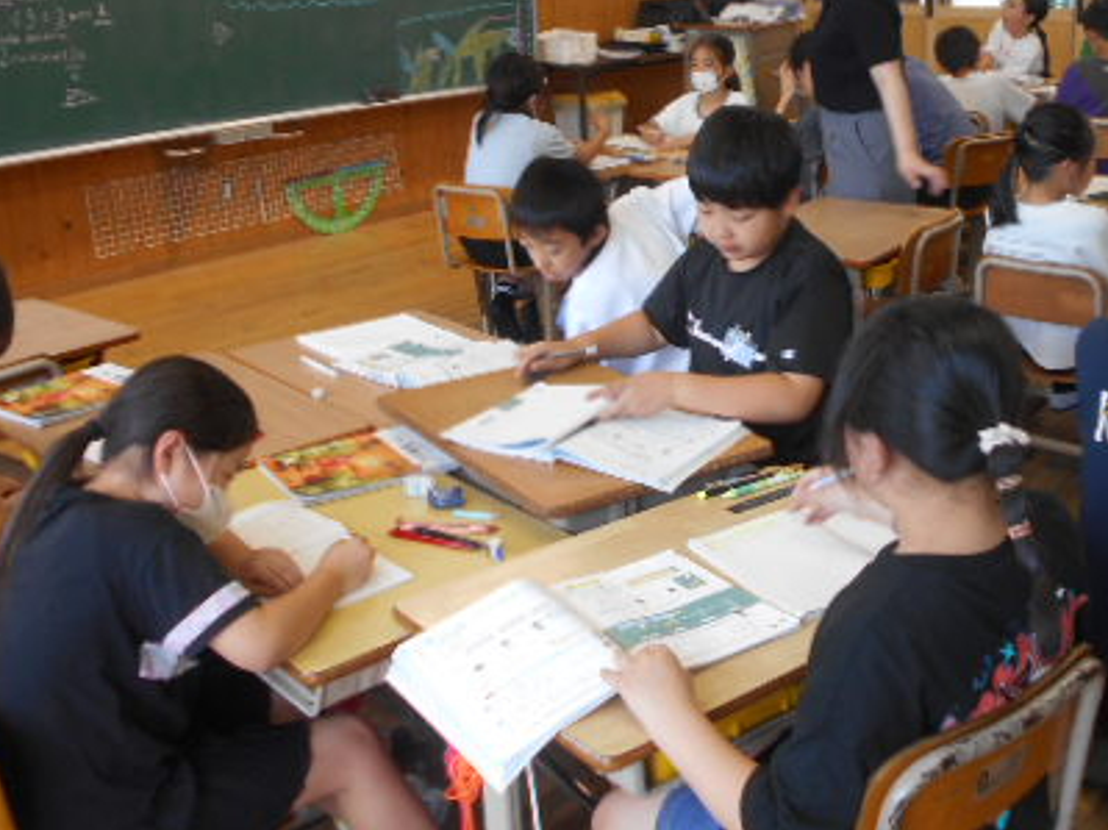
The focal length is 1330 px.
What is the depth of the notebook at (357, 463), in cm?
207.1
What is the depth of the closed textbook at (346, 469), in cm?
207.1
